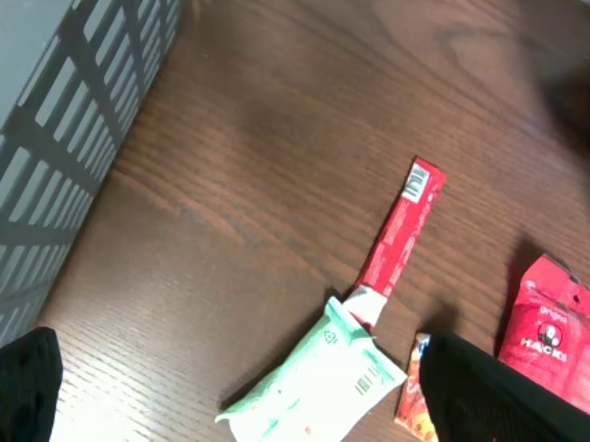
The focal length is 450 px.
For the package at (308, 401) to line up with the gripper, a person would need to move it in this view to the left.
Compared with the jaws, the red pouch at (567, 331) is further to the right in the image.
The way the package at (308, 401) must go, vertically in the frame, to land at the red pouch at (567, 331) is up.
